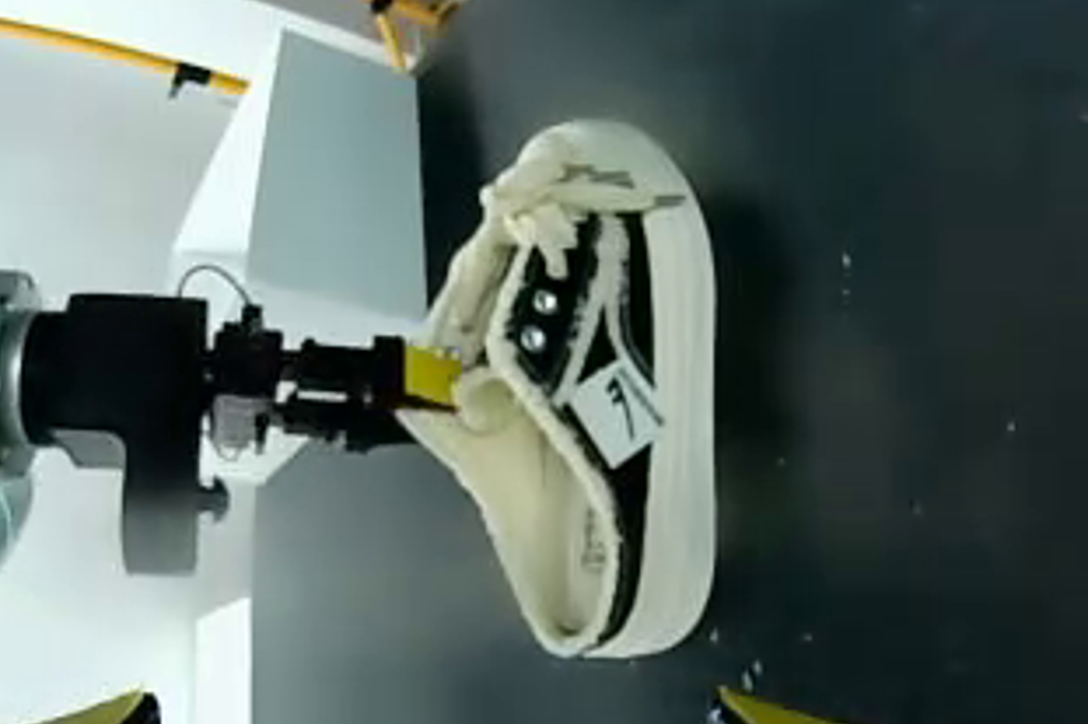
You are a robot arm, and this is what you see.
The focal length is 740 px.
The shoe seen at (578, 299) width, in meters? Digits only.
0.108
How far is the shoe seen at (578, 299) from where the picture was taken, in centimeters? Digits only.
28.2
